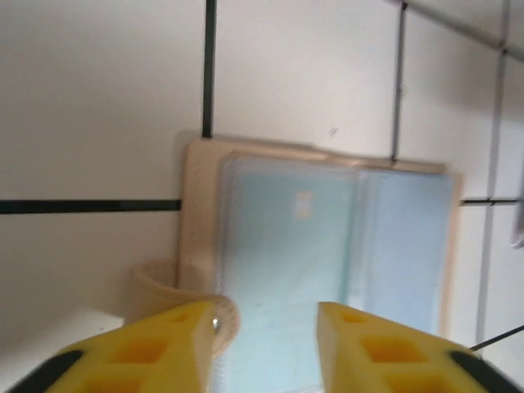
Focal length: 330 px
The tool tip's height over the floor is 1.2in.
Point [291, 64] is 0.0in above the floor.
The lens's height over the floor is 4.3in.
